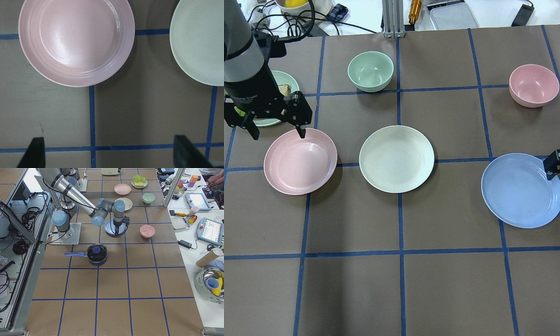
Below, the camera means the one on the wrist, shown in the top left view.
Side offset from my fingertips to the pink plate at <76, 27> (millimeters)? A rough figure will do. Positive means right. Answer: -41
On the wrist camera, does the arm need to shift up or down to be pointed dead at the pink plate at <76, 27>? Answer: up
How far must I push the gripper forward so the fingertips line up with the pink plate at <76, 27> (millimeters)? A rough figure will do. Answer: 240
